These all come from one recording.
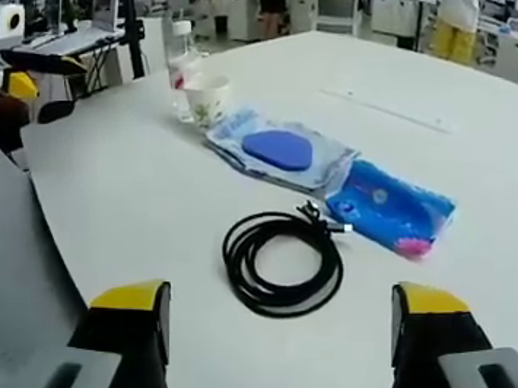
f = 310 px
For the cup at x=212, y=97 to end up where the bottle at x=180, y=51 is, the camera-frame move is 2.4 inches left, 3.2 inches up and 0.6 inches forward.
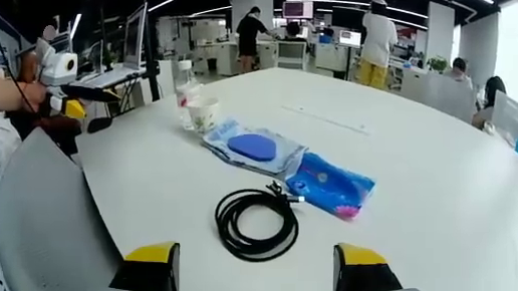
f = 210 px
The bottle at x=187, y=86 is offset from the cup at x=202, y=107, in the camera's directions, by 1.8 inches left, 2.5 inches up and 1.0 inches forward.
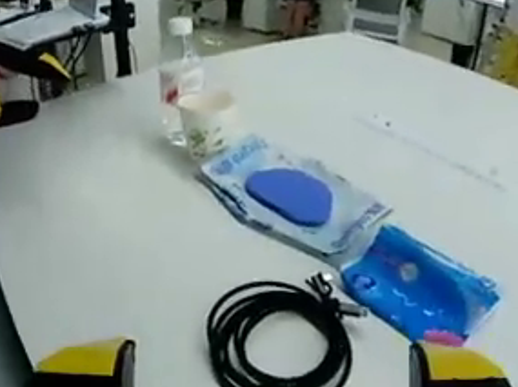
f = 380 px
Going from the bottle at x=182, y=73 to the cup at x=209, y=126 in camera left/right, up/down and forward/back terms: 1.6 inches right, 2.9 inches down and 0.7 inches back.
